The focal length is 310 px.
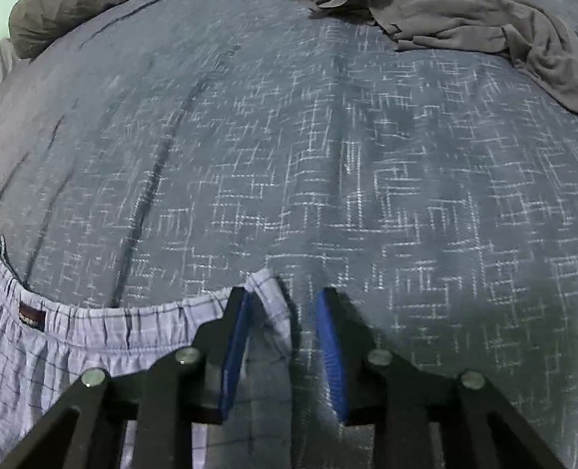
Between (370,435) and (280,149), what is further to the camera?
(280,149)

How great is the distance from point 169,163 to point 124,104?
0.412 feet

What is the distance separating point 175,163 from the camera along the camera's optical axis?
180 mm

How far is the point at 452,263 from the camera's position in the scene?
0.375ft

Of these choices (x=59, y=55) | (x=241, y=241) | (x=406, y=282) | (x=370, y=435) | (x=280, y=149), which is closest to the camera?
(x=370, y=435)

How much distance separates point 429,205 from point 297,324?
0.076 metres

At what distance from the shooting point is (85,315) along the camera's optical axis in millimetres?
130

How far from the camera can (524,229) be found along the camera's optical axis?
0.110 m

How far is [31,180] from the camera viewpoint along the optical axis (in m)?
0.233

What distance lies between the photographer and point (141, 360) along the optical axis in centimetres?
12.1

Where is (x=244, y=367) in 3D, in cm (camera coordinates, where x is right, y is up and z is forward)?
(-1.7, -5.0, 11.1)

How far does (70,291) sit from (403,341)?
0.183 m

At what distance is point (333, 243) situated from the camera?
13.1 centimetres

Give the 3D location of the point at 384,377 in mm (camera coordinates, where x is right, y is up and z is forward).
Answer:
(24, -36, 70)

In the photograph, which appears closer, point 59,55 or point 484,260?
point 484,260

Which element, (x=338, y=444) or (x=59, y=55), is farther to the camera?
(x=59, y=55)

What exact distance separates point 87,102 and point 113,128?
10.7 cm

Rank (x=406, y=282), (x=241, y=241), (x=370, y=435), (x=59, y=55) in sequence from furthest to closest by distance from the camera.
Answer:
(x=59, y=55)
(x=241, y=241)
(x=406, y=282)
(x=370, y=435)

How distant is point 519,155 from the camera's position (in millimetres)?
126

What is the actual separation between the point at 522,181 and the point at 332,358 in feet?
0.402

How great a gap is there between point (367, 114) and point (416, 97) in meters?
0.034

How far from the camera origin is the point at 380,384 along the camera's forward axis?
0.071 meters

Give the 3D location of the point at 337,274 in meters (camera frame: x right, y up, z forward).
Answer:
(0.020, -0.016, 0.125)
